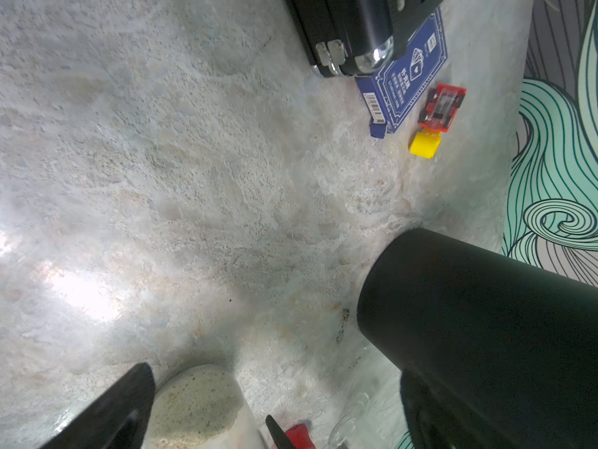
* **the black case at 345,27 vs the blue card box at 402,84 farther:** blue card box
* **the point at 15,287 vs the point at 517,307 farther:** point at 517,307
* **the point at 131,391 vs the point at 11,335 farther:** point at 11,335
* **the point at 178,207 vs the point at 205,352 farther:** point at 205,352
